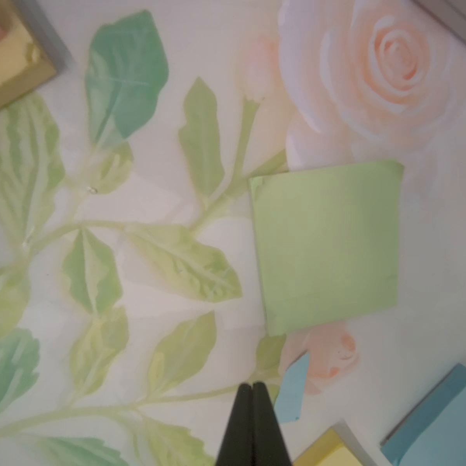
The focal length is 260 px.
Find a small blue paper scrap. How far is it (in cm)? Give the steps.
Pixel: (287, 406)
Edges: (285, 422), (295, 361)
Apparent size = √((295 - 285)² + (422 - 361)²) = 62 px
Real size ≈ 3.8 cm
Depth = focal length × real size / apparent size = 260 × 3.8 / 62 = 15.9 cm
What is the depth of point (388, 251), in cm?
15.4
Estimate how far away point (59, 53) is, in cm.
10.6
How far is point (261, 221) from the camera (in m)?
0.135
